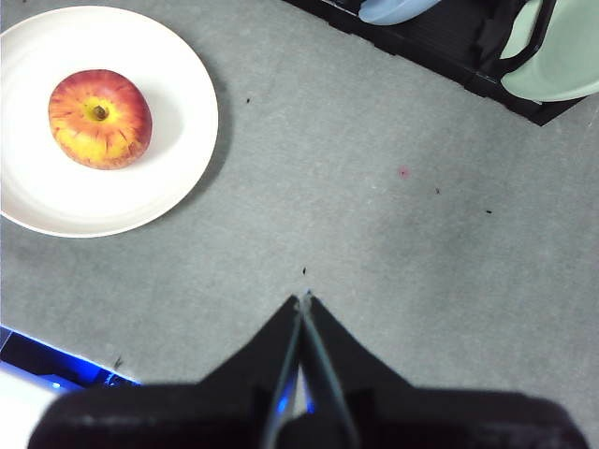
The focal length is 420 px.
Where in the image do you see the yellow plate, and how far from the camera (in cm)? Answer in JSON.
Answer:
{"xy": [169, 159], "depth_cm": 36.7}

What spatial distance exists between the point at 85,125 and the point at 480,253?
0.349 m

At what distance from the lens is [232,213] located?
1.207ft

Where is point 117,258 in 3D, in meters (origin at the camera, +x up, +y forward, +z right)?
(-0.029, 0.346, -0.155)

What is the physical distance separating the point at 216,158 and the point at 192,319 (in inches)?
5.53

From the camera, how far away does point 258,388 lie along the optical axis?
6.3cm

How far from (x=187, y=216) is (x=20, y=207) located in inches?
5.14

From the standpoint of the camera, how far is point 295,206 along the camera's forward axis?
37.8 centimetres

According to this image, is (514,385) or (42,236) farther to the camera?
(514,385)

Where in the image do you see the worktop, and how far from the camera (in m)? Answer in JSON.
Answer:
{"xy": [393, 243], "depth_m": 0.385}

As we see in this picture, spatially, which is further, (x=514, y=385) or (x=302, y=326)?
(x=514, y=385)

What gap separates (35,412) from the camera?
30.9cm

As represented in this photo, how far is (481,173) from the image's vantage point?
41.2 cm

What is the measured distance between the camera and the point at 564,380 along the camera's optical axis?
383mm

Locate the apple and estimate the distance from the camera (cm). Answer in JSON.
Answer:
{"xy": [99, 118], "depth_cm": 31.4}

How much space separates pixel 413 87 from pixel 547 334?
0.870 feet

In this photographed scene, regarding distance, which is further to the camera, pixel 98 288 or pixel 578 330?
pixel 578 330

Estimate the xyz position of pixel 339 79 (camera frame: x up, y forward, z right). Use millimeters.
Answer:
(140, 409, 31)

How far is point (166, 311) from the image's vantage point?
1.129 ft

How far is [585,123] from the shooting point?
0.442 metres
